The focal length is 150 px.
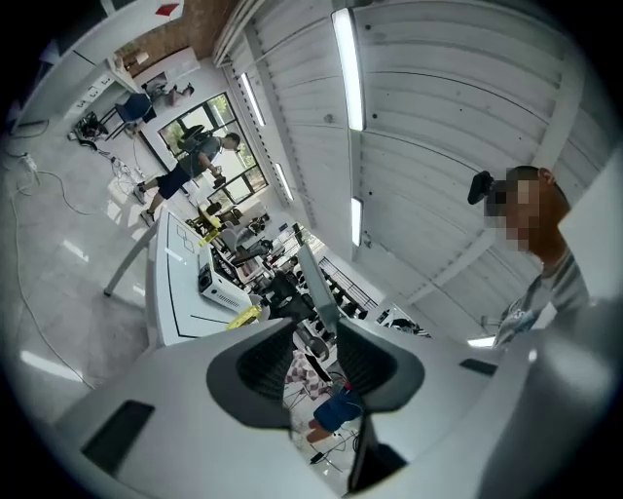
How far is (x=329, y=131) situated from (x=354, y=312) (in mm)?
3666

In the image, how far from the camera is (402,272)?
9.808 feet

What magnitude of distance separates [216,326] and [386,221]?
2.731 m

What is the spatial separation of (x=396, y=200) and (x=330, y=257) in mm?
4166

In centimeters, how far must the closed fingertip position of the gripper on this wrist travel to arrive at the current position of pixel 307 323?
362.0

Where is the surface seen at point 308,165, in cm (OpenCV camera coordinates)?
(-12.9, -196.3, 317.6)

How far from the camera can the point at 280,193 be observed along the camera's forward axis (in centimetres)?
525.7

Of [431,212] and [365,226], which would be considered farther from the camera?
[365,226]

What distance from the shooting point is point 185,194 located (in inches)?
136.57

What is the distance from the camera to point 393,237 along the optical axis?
2573mm

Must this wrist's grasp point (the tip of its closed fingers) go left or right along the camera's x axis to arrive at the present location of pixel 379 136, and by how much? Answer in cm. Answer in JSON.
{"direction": "right", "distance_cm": 81.5}

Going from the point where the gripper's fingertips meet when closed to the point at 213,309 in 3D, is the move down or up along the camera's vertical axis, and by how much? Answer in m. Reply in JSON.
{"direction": "down", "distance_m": 0.192}

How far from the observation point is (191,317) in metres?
0.364

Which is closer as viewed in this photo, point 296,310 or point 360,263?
point 296,310

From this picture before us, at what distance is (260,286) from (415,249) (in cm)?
320.8

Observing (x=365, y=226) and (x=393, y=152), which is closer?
(x=393, y=152)

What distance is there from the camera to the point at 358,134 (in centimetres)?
163.5

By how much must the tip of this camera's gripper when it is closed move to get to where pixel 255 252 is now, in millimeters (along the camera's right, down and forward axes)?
(-758, -3, 1719)

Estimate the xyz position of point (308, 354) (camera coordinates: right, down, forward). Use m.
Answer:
(-0.061, 1.167, 1.430)

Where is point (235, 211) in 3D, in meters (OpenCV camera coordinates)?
(-1.885, -0.914, 3.241)

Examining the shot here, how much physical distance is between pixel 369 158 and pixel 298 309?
2.861 m

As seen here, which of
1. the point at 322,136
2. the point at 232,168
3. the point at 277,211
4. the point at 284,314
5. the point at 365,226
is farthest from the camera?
the point at 277,211

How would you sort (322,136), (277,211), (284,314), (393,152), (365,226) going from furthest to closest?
(277,211)
(365,226)
(284,314)
(322,136)
(393,152)

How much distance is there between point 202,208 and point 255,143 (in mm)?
3745

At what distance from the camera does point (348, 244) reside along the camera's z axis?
4273mm

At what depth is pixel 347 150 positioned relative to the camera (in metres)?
2.058

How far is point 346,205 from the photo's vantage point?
10.240ft
